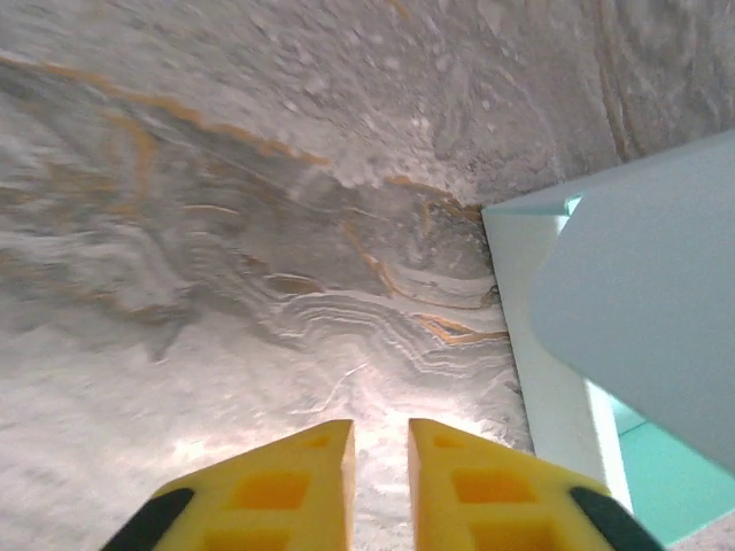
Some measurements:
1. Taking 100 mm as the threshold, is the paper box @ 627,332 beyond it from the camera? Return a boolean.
False
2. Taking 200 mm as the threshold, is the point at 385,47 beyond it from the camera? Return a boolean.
False
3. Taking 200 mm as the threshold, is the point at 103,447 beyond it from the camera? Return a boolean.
False
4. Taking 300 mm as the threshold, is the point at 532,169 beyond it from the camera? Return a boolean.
False
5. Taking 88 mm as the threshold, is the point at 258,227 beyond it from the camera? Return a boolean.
True
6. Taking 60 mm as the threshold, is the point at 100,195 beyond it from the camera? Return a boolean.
True
